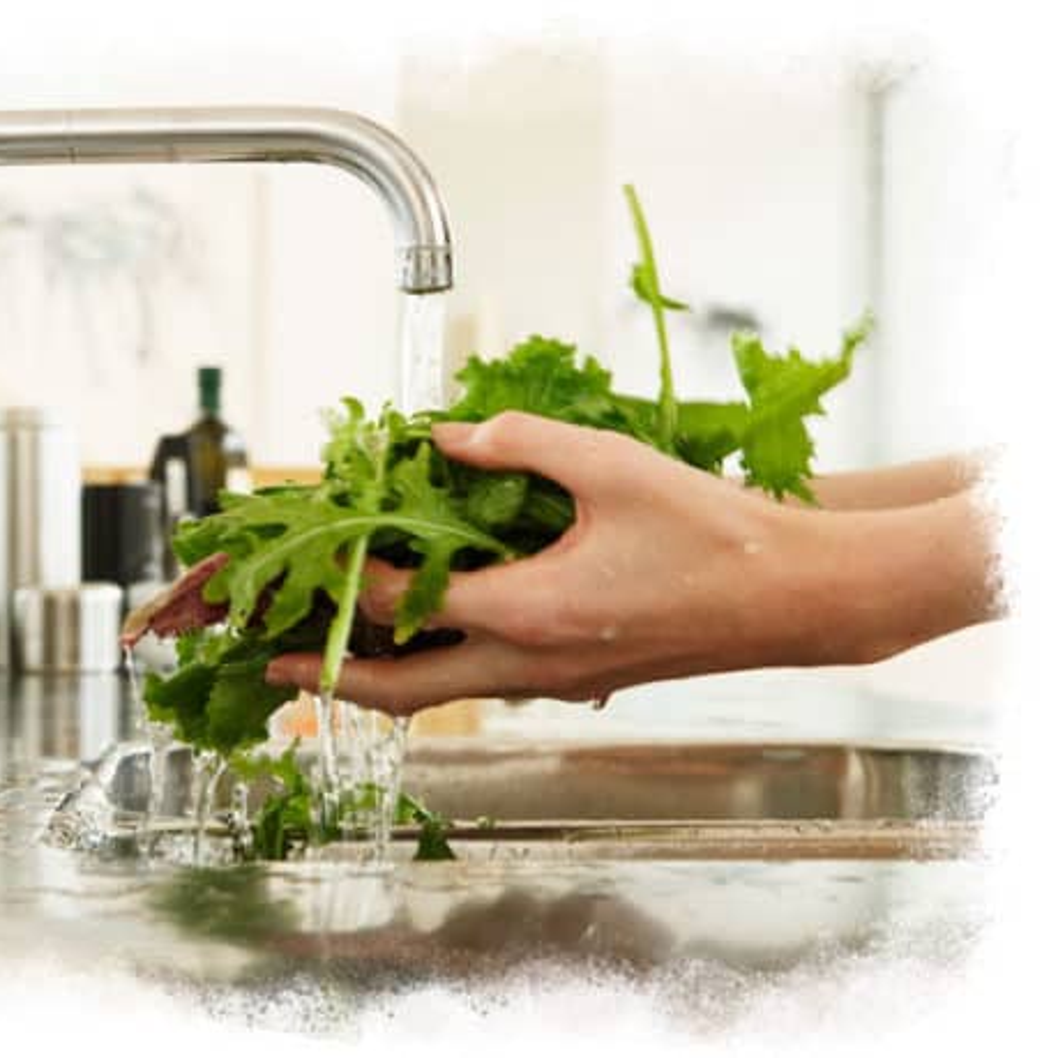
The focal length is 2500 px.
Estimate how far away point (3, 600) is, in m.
1.87
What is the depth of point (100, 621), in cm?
182.0
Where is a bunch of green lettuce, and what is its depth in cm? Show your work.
Pixel: (450, 505)
Endpoints: (146, 685), (865, 319)
Apparent size = sqrt((865 - 146)^2 + (685 - 319)^2) = 807 px
Actual size: about 34.6 cm
Depth = focal length * actual size / apparent size = 2500 * 34.6 / 807 = 107.2 cm
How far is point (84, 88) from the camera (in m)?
2.84
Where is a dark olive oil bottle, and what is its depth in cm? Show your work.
Pixel: (199, 462)
Endpoints: (169, 577), (222, 369)
Apparent size = sqrt((222 - 169)^2 + (577 - 369)^2) = 215 px
Actual size: about 18.6 cm
Depth = focal length * actual size / apparent size = 2500 * 18.6 / 215 = 216.3 cm
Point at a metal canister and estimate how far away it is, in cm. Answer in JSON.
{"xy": [21, 519], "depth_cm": 190.1}
